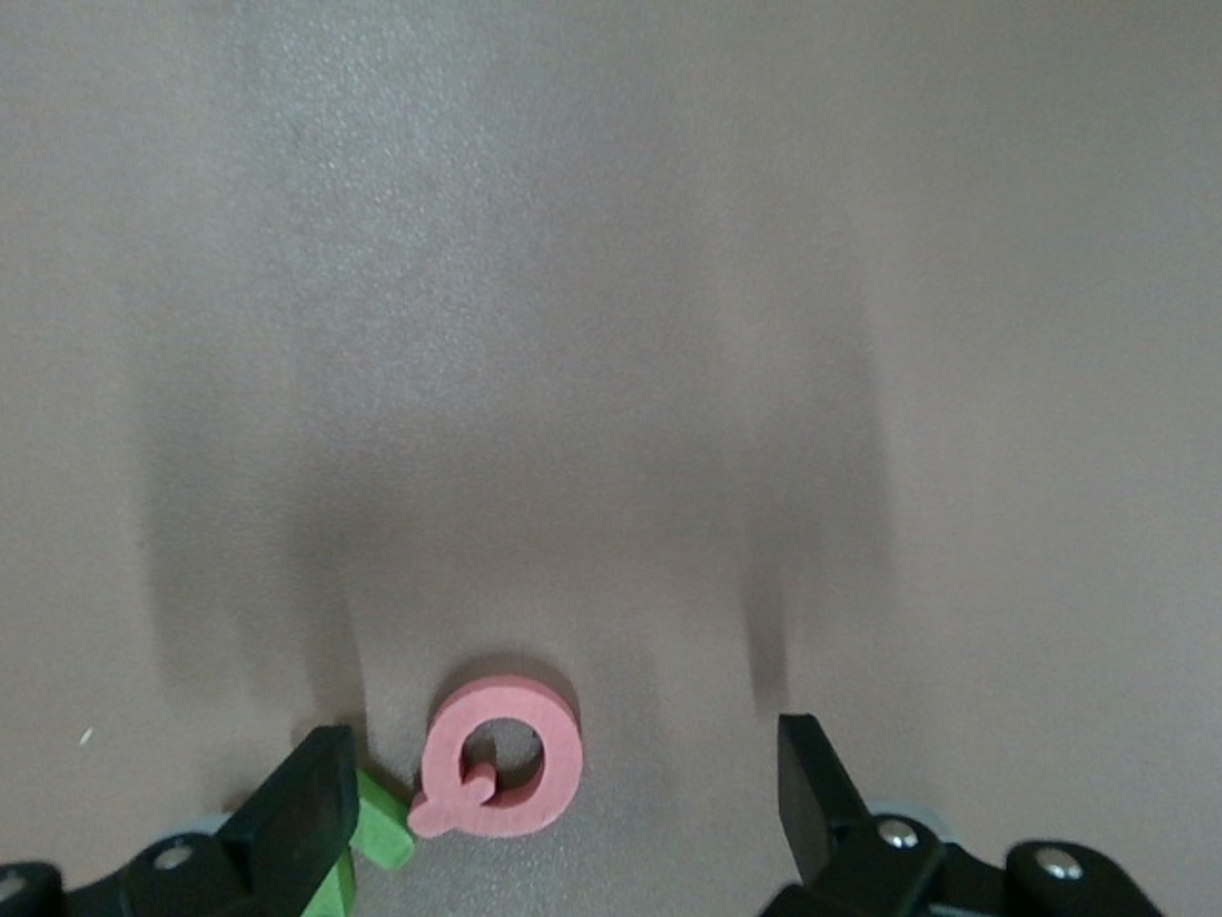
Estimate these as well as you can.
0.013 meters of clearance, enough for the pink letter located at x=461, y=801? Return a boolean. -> False
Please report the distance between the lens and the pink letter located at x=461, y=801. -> 0.150 meters
